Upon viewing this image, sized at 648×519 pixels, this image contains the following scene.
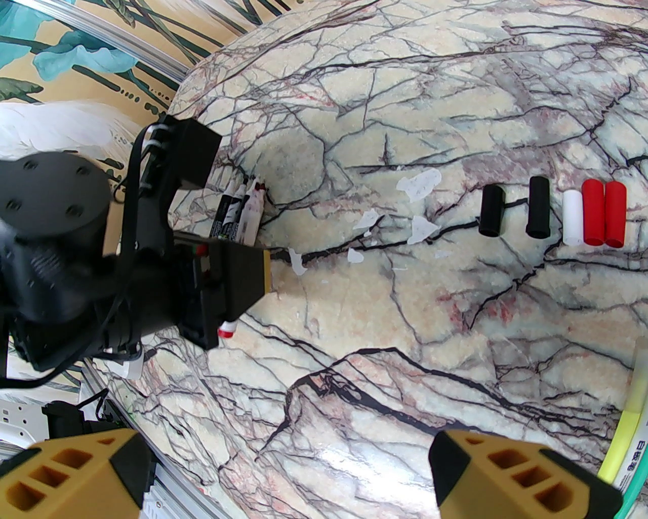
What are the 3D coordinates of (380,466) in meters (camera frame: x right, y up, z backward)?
(0.060, -0.137, -0.193)

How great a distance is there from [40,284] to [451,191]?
247mm

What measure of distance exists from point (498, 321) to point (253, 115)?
0.370 metres

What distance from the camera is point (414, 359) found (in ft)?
0.669

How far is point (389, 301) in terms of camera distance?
0.747ft

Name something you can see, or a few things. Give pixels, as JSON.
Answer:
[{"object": "yellow marker", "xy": [628, 441]}]

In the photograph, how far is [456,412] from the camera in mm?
174

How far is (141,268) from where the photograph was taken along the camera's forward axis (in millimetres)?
187

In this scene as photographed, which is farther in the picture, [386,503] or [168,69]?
[168,69]

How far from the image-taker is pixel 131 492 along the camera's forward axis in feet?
0.233

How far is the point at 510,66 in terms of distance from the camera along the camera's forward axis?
0.196m

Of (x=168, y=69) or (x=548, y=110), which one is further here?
(x=168, y=69)

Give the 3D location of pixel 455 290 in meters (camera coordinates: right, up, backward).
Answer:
(0.104, -0.017, -0.198)

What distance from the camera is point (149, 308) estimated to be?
0.187m

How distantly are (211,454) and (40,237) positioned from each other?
0.287m

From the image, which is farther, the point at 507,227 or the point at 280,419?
the point at 280,419

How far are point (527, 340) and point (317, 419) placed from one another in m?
0.160

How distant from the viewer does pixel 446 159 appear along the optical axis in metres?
0.223
